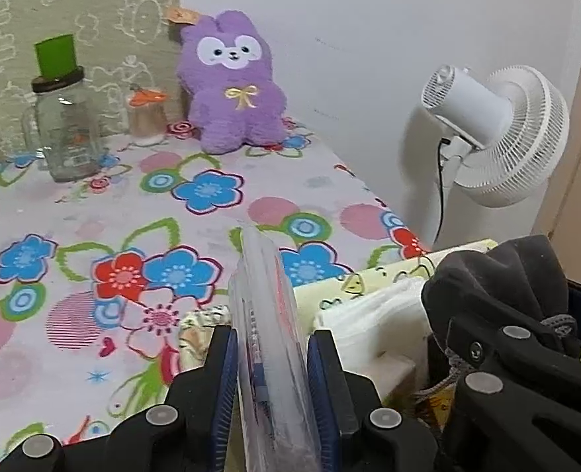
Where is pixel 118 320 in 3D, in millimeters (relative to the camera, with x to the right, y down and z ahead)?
(-139, 69, 306)

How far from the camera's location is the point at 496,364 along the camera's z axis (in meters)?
0.074

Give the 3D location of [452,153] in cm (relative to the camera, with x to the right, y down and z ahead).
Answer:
(29.9, -15.0, 70.0)

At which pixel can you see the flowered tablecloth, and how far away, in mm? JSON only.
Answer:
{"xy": [52, 300], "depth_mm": 316}

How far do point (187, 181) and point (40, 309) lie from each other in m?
0.239

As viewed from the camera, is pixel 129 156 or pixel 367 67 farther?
pixel 367 67

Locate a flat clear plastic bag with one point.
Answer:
[270,367]

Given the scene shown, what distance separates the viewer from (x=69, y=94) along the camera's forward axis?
0.423 meters

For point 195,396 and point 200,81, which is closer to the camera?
point 195,396

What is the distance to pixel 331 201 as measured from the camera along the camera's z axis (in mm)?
449

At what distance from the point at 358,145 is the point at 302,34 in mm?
265

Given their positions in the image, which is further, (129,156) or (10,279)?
(129,156)

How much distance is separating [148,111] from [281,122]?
0.619 feet

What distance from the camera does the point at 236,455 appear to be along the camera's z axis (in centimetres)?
11.9

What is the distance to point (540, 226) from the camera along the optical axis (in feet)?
3.836

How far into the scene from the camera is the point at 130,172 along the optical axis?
0.500 meters

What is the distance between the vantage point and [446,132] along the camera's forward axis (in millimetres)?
705

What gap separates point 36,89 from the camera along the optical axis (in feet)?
1.323

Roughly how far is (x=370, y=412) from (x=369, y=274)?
138mm
